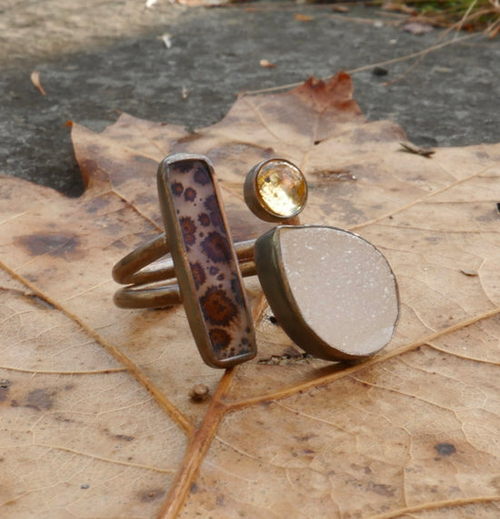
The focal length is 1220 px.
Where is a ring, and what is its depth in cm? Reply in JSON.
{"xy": [285, 265], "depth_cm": 12.5}
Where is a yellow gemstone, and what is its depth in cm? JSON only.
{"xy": [281, 188], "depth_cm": 13.8}
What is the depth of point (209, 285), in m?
0.12
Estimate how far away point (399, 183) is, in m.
0.17
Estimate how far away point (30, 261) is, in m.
0.15
